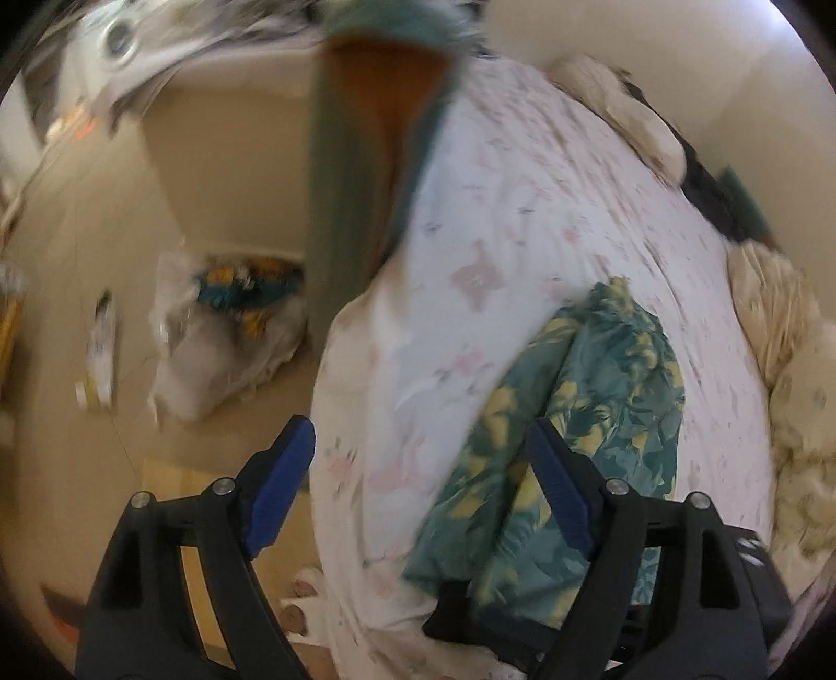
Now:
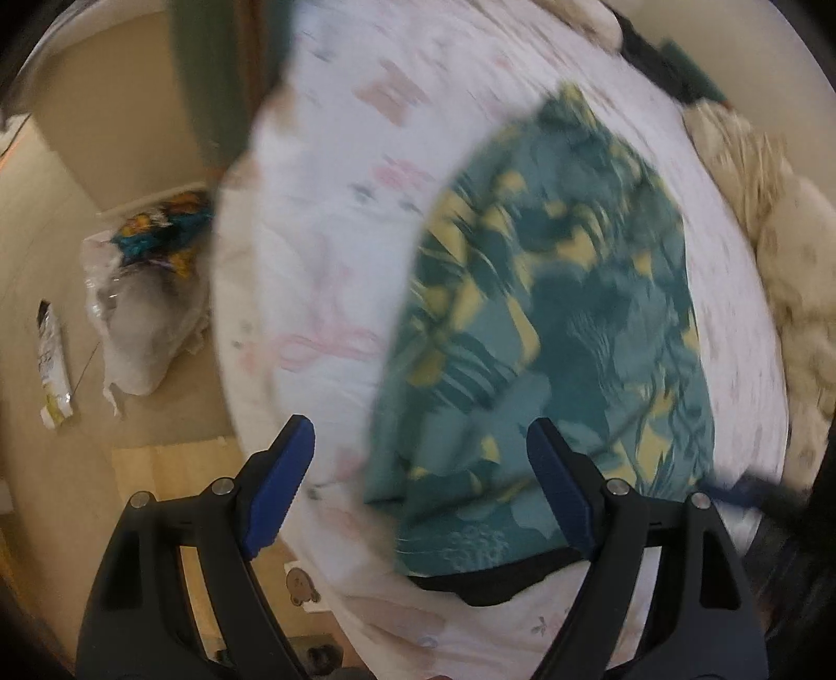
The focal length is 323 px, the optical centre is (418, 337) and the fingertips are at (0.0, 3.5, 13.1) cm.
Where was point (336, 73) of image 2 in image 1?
[438, 254]
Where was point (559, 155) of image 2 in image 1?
[594, 350]
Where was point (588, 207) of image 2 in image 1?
[604, 405]
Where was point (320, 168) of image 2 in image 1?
[418, 354]
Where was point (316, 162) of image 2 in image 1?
[415, 349]
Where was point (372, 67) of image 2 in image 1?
[466, 246]
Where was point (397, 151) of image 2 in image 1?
[473, 338]
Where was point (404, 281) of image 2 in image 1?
[459, 448]
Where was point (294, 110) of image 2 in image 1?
[406, 298]
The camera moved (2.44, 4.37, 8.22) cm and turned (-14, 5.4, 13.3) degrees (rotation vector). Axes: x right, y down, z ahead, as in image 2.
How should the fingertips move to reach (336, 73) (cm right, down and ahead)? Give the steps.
Match in image 1: (438, 254)
Lens distortion: too large to triangulate
Depth ≈ 15.3 cm
Right of the camera ≈ -5.4 cm
Down from the camera ≈ -17.3 cm
From the fingertips = (right, down, depth) - fingertips = (-5.4, -17.3, 15.3) - (0.0, 3.5, 13.1) = (-5.4, -20.8, 2.2) cm
If I closed now, would that point be between the fingertips? no
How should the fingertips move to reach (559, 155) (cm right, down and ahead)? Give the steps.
Match in image 1: (594, 350)
Lens distortion: too large to triangulate
Depth ≈ 20.6 cm
Right of the camera ≈ 11.1 cm
Down from the camera ≈ -14.3 cm
From the fingertips = (right, down, depth) - fingertips = (11.1, -14.3, 20.6) - (0.0, 3.5, 13.1) = (11.1, -17.8, 7.5) cm
If I closed now, would that point be between the fingertips? no
